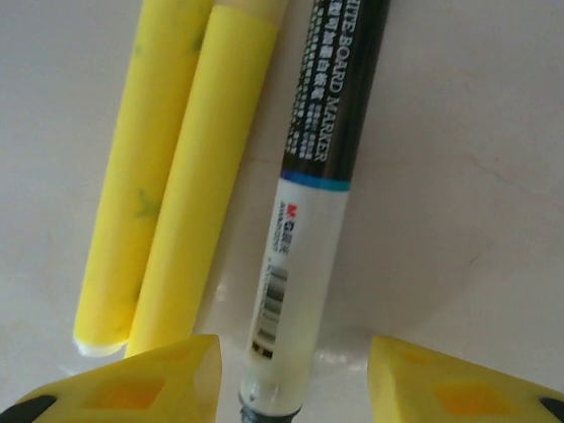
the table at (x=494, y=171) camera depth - 87 millimetres
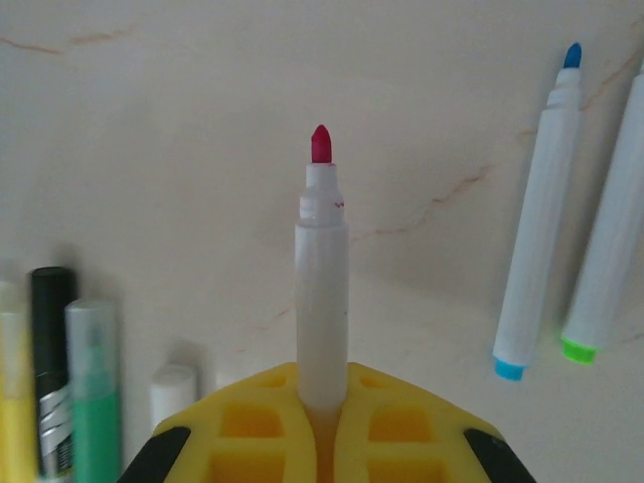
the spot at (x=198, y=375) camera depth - 145 millimetres
